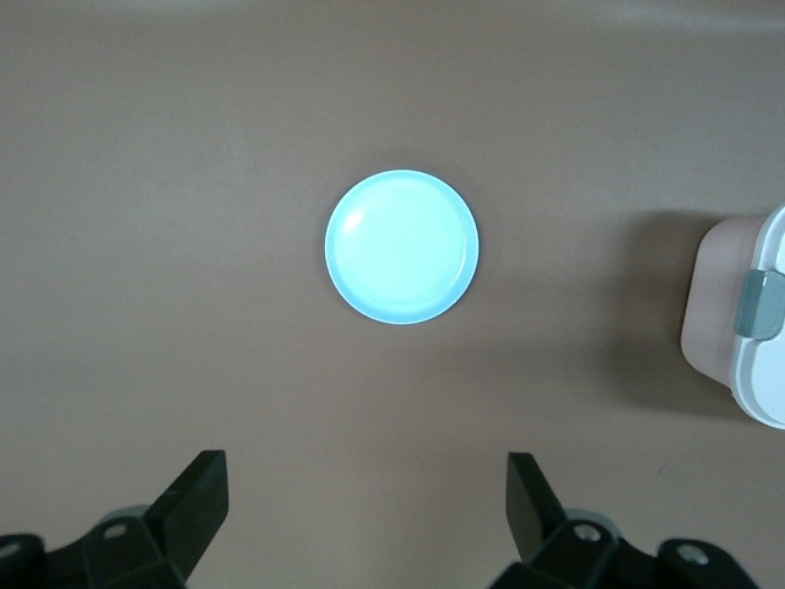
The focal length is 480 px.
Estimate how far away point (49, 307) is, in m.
0.60
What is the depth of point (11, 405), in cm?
61.5
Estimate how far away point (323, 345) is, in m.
0.61
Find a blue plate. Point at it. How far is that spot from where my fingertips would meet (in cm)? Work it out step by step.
Where the fingertips would meet: pixel (366, 479), depth ≈ 16.4 cm
Blue plate: pixel (401, 242), depth ≈ 58.8 cm
Forward = object depth − fingertip depth = 58.8 − 16.4 = 42.4 cm
Right of the fingertips ≈ 1.7 cm
Down from the fingertips ≈ -13.3 cm
Total distance = √(forward² + right² + down²) = √(42.4² + 1.7² + (-13.3)²) = 44.5 cm
